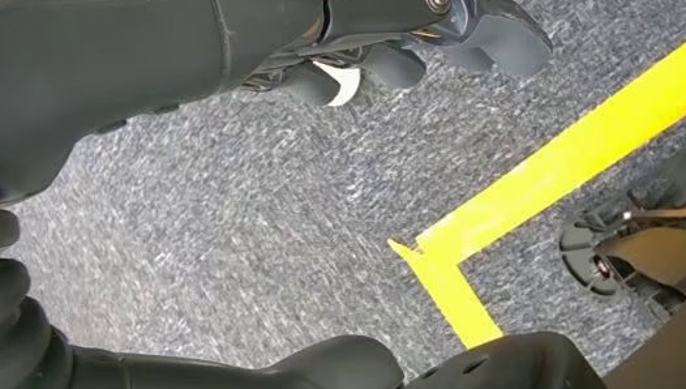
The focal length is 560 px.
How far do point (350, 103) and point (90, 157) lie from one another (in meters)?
0.589

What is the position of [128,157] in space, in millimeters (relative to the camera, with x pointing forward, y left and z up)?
(1049, 379, 66)

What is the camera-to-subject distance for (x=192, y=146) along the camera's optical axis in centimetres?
95.5

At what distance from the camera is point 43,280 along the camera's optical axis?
1.308m

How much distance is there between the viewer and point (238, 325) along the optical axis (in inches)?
39.23

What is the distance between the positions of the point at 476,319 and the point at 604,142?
0.285 m

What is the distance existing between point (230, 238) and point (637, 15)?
686 mm

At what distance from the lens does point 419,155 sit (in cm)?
72.4

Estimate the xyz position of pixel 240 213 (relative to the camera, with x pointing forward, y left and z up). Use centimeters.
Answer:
(93.1, 16.2, -3.1)

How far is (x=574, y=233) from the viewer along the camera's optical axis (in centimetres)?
62.2

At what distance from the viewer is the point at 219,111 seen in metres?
0.904

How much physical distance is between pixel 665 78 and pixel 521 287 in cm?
29.6

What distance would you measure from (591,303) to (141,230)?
797 millimetres

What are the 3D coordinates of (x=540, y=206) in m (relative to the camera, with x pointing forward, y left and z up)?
(0.648, -0.236, -0.015)

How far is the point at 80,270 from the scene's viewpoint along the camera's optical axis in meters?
1.222

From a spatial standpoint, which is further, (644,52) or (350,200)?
(350,200)

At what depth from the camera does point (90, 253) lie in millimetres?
1185

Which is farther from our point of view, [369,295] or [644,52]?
[369,295]

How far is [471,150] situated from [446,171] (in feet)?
0.147

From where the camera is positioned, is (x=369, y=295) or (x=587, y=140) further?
(x=369, y=295)

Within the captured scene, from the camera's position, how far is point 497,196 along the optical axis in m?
0.675
